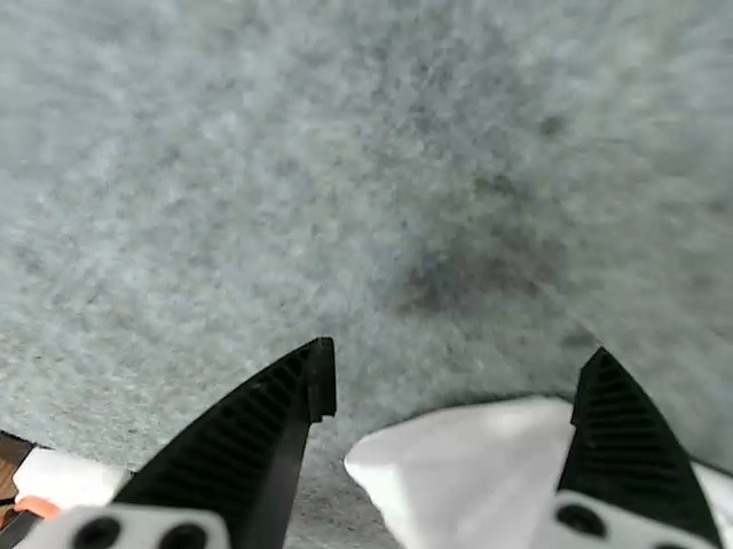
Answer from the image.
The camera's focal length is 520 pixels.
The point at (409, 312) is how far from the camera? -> 13.6cm
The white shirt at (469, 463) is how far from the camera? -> 17.7cm
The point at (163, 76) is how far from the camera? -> 10.0cm
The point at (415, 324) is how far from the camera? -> 13.9cm
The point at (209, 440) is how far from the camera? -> 9.4cm
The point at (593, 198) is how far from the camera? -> 10.4cm
